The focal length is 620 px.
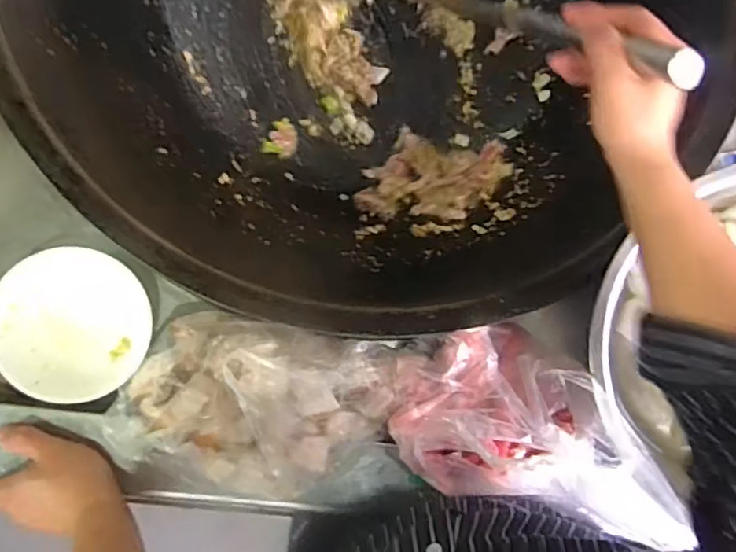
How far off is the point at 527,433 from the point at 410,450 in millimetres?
118

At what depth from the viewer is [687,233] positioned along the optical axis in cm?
43.9

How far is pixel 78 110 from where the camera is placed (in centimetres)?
64.3

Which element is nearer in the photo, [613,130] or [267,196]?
[613,130]

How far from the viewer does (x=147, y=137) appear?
28.10 inches

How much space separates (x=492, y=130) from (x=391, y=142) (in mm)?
144

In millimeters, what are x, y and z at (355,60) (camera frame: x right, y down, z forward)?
(-18, -312, 887)

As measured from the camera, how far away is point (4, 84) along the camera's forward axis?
58.0 centimetres

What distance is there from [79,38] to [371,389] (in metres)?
0.499

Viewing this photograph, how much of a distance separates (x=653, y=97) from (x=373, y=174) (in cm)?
46.0

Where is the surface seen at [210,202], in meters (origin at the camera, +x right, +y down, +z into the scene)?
(-0.179, -0.084, 0.702)

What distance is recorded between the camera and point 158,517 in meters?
1.470

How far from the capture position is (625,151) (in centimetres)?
45.9

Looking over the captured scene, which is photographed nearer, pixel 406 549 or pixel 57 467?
pixel 406 549

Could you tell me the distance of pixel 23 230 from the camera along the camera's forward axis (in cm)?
66.8

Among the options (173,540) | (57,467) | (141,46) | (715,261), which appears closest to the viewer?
(715,261)

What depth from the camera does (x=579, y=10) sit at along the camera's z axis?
49.1 cm

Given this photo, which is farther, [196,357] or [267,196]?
[267,196]

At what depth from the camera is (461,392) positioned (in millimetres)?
606

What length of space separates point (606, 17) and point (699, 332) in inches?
9.75

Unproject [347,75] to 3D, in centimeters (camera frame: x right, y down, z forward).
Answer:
(-2.8, -28.5, 87.0)

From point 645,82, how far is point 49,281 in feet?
1.893

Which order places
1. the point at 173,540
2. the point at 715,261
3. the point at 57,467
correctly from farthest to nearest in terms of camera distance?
the point at 173,540, the point at 57,467, the point at 715,261
